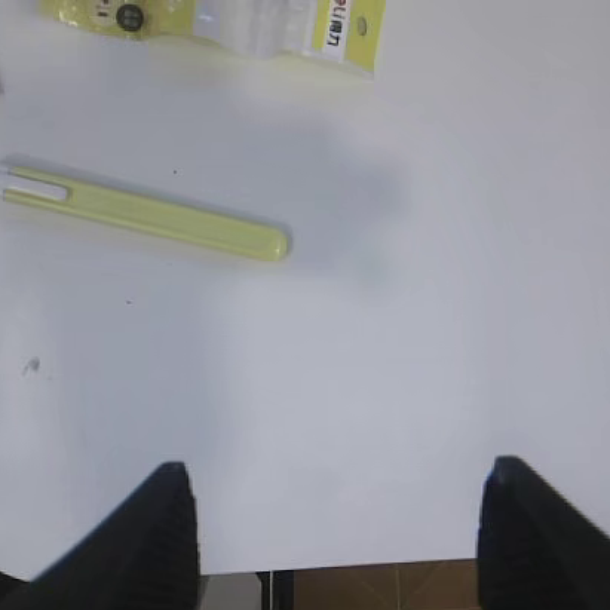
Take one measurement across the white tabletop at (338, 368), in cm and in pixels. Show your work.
Real size ~ 21.7 cm
Edge pixels: (338, 71), (338, 564)
Size in pixels = 564 - 71 = 493 px
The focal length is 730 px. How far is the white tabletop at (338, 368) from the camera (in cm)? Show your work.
Distance from the camera = focal length * real size / size in pixels = 730 * 21.7 / 493 = 32.1 cm
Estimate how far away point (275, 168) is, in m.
0.315
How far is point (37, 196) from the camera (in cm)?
29.9
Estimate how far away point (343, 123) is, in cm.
31.6
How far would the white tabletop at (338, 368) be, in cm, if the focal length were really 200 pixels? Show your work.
Distance from the camera = focal length * real size / size in pixels = 200 * 21.7 / 493 = 8.8 cm
